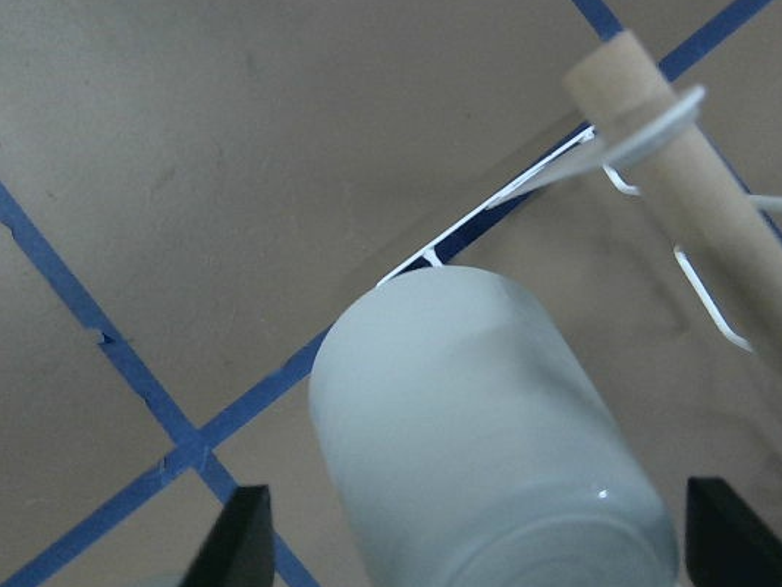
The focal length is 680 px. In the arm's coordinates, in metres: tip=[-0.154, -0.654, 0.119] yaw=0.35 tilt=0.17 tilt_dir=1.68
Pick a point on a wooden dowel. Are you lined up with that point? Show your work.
Wooden dowel: pixel (715, 251)
Spot straight below the gripper: (474, 496)
Offset right in the image ≈ 0.035 m
Offset up in the image ≈ 0.054 m
Image right, in the arm's axes = (cos(yaw), sin(yaw)) = (cos(0.35), sin(0.35)) = (0.939, 0.343)
Image up, in the arm's axes = (-sin(yaw), cos(yaw)) = (-0.343, 0.939)
Move = offset right · image right + offset up · image up = 0.035 · (0.939, 0.343) + 0.054 · (-0.343, 0.939) = (0.014, 0.063) m
Goal = tip + move = (-0.154, -0.654) + (0.014, 0.063) = (-0.140, -0.591) m
Length of the move = √(0.014² + 0.063²) = 0.065 m
Lined up (within 0.02 m)? 0.065 ≥ 0.02, so no
